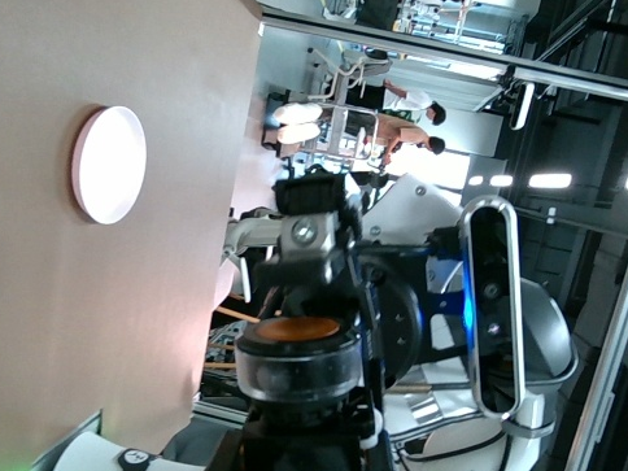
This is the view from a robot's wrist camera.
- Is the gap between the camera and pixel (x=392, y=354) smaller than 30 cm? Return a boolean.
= True
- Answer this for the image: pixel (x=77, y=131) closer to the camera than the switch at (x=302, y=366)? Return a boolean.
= False
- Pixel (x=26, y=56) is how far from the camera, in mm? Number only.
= 603
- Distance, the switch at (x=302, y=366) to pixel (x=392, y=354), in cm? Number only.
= 10.9
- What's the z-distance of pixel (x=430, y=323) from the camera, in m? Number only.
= 0.252
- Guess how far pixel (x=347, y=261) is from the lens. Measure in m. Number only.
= 0.186
